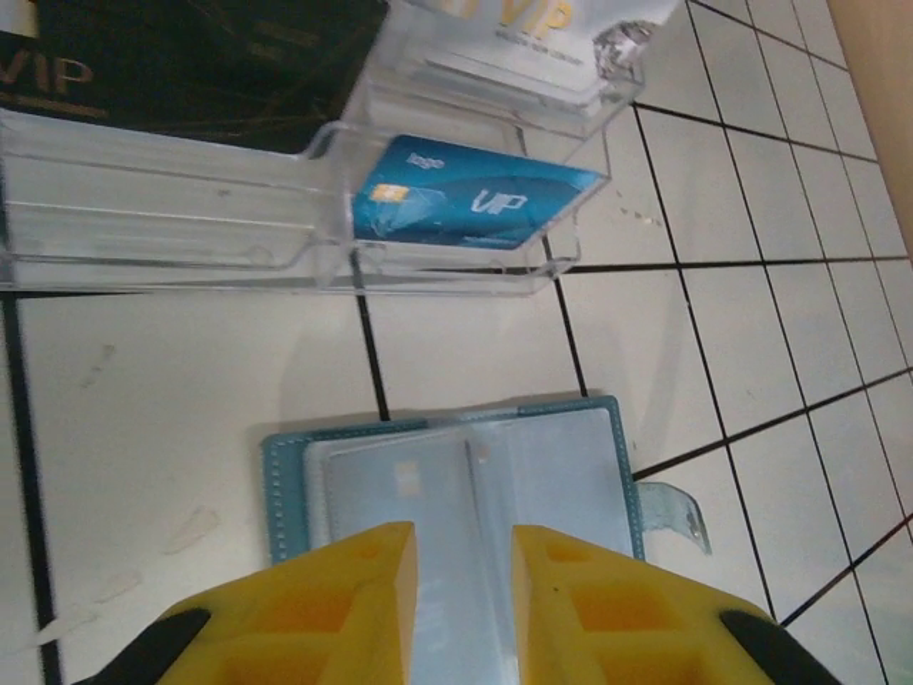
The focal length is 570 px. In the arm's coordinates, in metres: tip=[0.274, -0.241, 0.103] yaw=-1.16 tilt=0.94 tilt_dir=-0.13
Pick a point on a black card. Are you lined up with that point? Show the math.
Black card: at (187, 59)
Going straight down, the gripper lands at: (286, 538)
Gap right in the image ≈ -0.050 m
Gap up in the image ≈ 0.109 m
Image right, in the arm's axes = (cos(yaw), sin(yaw)) = (cos(-1.16), sin(-1.16)) = (0.399, -0.917)
Image up, in the arm's axes = (-sin(yaw), cos(yaw)) = (0.917, 0.399)
Move = gap right * image right + gap up * image up = -0.050 * (0.399, -0.917) + 0.109 * (0.917, 0.399) = (0.080, 0.089) m
Target = tip + move = (0.274, -0.241) + (0.080, 0.089) = (0.354, -0.152) m
Distance to move = sqrt(0.080^2 + 0.089^2) = 0.120 m
Lined up (within 0.02 m)? 0.120 >= 0.02, so no
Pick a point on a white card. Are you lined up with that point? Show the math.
White card: at (549, 34)
Going straight down, the gripper lands at: (286, 538)
Gap right in the image ≈ 0.046 m
Gap up in the image ≈ 0.150 m
Image right, in the arm's axes = (cos(yaw), sin(yaw)) = (cos(-1.16), sin(-1.16)) = (0.399, -0.917)
Image up, in the arm's axes = (-sin(yaw), cos(yaw)) = (0.917, 0.399)
Move = gap right * image right + gap up * image up = 0.046 * (0.399, -0.917) + 0.150 * (0.917, 0.399) = (0.156, 0.018) m
Target = tip + move = (0.274, -0.241) + (0.156, 0.018) = (0.430, -0.223) m
Distance to move = sqrt(0.156^2 + 0.018^2) = 0.157 m
Lined up (within 0.02 m)? 0.157 >= 0.02, so no
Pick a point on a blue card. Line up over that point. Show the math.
Blue card: at (471, 200)
Going straight down, the gripper lands at: (286, 538)
Gap right in the image ≈ 0.045 m
Gap up in the image ≈ 0.111 m
Image right, in the arm's axes = (cos(yaw), sin(yaw)) = (cos(-1.16), sin(-1.16)) = (0.399, -0.917)
Image up, in the arm's axes = (-sin(yaw), cos(yaw)) = (0.917, 0.399)
Move = gap right * image right + gap up * image up = 0.045 * (0.399, -0.917) + 0.111 * (0.917, 0.399) = (0.120, 0.003) m
Target = tip + move = (0.274, -0.241) + (0.120, 0.003) = (0.394, -0.238) m
Distance to move = sqrt(0.120^2 + 0.003^2) = 0.120 m
Lined up already (within 0.02 m)? 0.120 >= 0.02, so no
